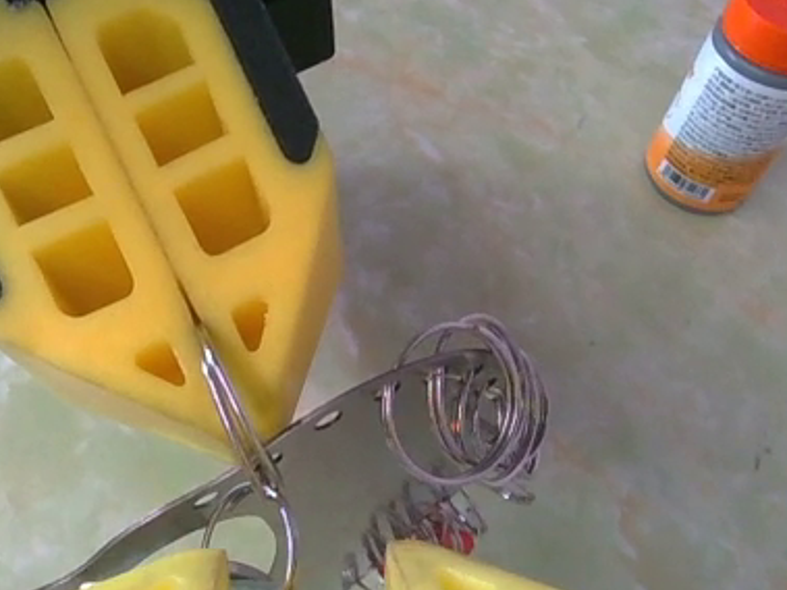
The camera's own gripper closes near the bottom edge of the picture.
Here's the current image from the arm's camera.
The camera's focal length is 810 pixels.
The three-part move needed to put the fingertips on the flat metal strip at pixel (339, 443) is 5 mm to the right, 2 mm up and 24 mm forward.
